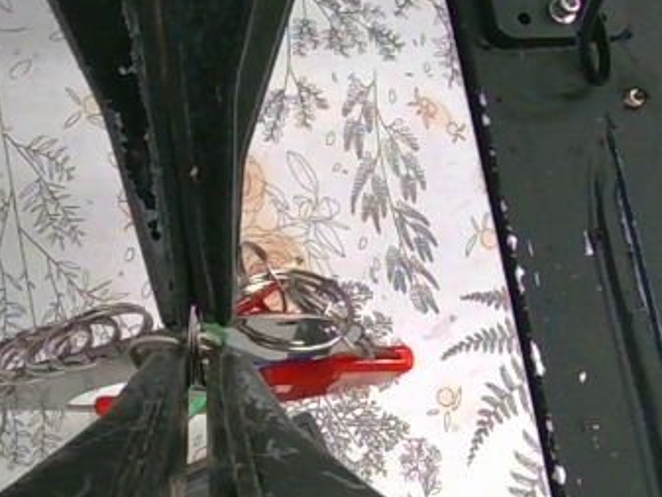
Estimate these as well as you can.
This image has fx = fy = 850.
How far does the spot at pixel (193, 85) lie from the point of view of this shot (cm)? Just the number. 11.5
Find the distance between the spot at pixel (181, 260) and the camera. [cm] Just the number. 12.9
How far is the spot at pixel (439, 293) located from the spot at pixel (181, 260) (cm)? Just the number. 24.8
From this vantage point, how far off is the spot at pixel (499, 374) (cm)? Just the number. 36.6
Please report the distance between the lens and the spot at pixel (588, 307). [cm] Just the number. 38.8
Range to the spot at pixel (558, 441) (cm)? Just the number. 36.6
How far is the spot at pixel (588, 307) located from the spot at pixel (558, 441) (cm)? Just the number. 6.1
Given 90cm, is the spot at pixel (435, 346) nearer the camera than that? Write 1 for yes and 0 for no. 1
